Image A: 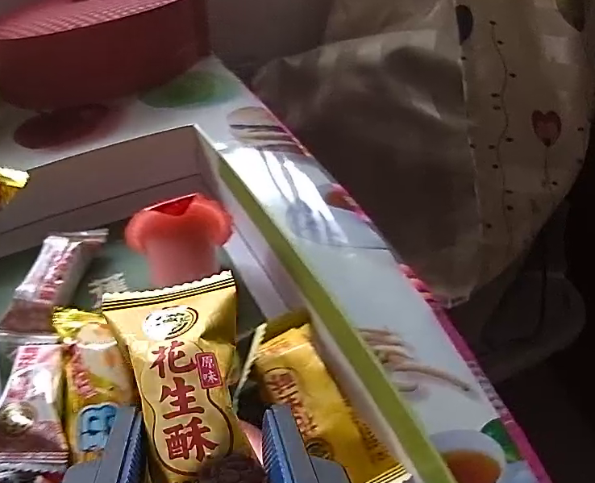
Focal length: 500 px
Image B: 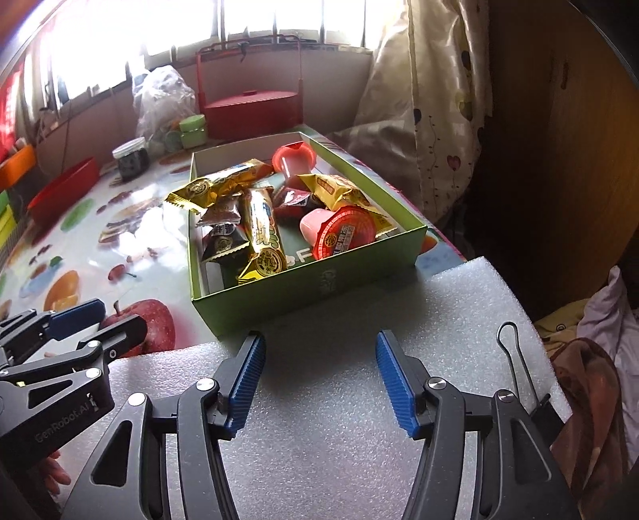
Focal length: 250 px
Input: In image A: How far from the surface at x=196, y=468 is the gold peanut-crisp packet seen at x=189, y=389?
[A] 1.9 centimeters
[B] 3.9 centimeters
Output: A
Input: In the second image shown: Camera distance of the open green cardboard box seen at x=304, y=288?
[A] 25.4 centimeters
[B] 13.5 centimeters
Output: B
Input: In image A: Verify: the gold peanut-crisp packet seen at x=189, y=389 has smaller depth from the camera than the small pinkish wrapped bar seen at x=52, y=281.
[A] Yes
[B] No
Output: A
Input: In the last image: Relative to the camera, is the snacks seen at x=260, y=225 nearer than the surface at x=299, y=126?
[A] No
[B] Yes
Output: B
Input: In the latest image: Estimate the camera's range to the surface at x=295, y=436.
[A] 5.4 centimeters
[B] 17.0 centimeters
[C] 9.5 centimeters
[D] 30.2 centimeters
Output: C
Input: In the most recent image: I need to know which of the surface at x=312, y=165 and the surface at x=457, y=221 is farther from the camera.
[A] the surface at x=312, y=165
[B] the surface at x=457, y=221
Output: B
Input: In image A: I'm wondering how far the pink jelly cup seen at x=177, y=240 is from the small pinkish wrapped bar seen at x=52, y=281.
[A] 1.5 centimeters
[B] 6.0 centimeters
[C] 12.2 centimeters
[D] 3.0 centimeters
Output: B
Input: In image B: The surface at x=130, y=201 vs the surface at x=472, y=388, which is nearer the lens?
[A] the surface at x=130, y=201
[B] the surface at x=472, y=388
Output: B
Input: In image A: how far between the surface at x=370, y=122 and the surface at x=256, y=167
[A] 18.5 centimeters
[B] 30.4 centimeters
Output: B
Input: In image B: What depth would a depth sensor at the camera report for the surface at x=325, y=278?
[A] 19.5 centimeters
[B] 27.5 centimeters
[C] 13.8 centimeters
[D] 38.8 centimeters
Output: C
